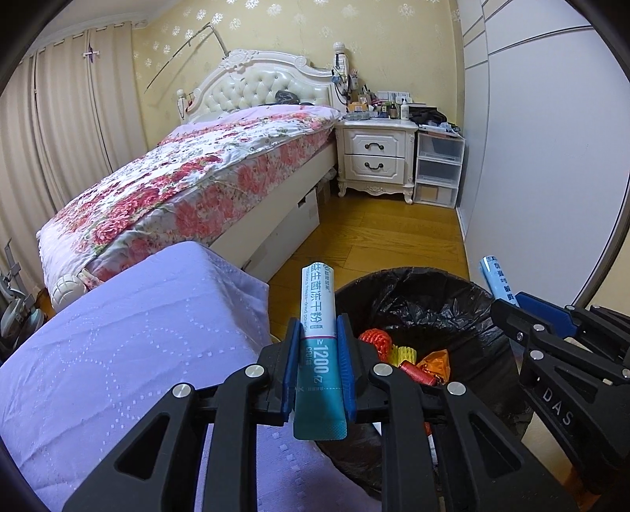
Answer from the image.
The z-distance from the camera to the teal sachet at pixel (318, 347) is 4 in.
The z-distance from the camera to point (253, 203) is 33 in.
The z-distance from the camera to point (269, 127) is 40 in.
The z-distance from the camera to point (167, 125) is 86 in.
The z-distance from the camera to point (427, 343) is 11 in.
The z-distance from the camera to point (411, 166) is 55 in.
